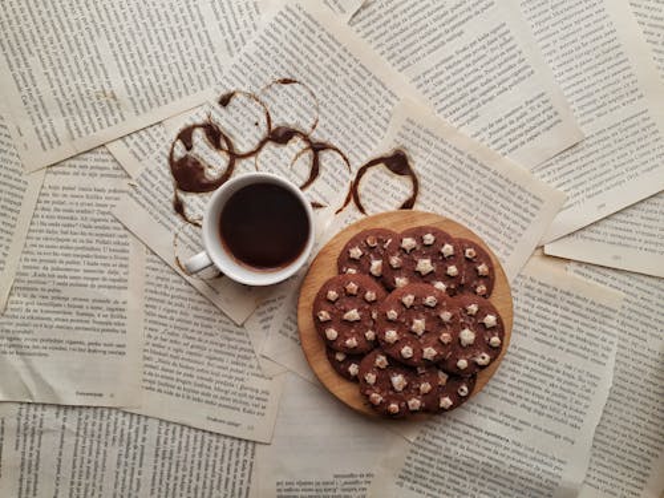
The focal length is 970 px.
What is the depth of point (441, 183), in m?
0.718
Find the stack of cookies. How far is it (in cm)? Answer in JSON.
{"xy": [411, 318], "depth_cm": 67.3}
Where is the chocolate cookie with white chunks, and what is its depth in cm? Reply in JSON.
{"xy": [418, 324], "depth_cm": 67.0}
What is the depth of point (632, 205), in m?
0.725
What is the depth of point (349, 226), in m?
0.694
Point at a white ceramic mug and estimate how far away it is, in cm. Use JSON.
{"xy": [225, 255], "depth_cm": 68.7}
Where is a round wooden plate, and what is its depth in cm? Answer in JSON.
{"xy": [330, 270], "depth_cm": 69.5}
